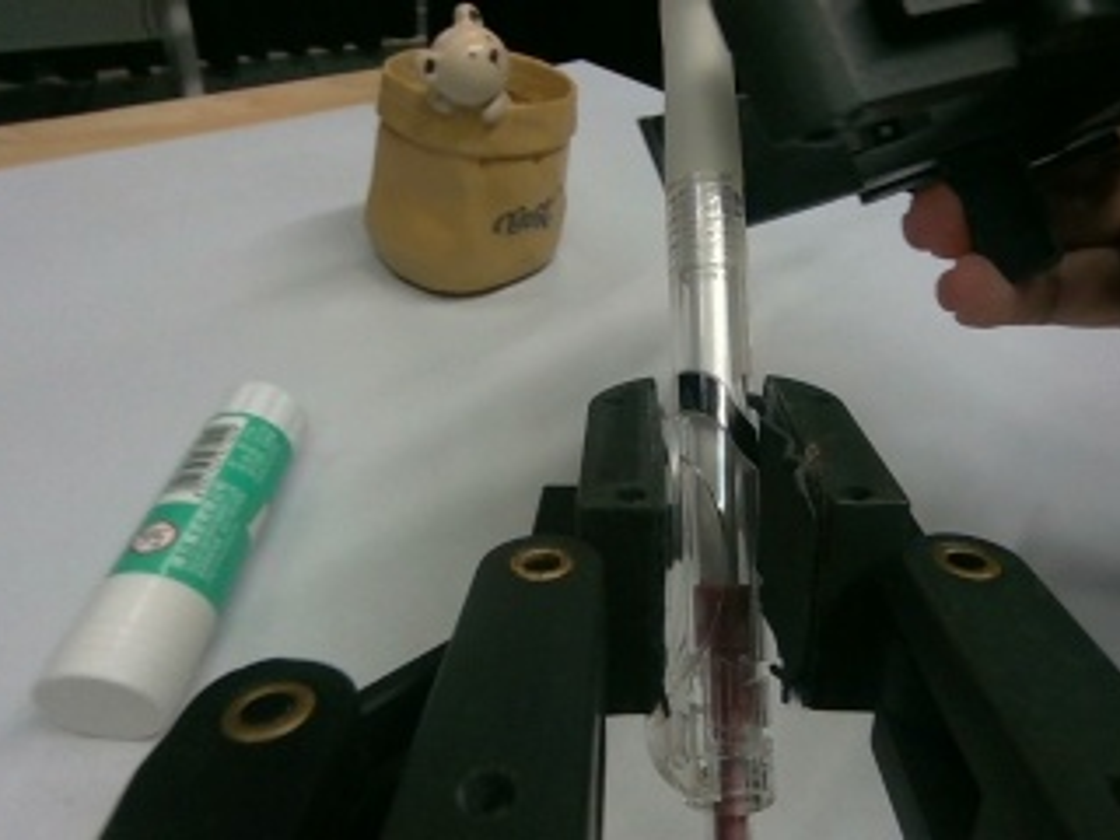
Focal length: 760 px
> Is the width of the glue stick above 2 inches? (yes/no)
no
> how far the tan cup at 463,211 from the glue stick at 120,673
(Unit: inches) Digits only.
7.6
> Check the length of the glue stick. (Unit: inches) Digits only.
3.7
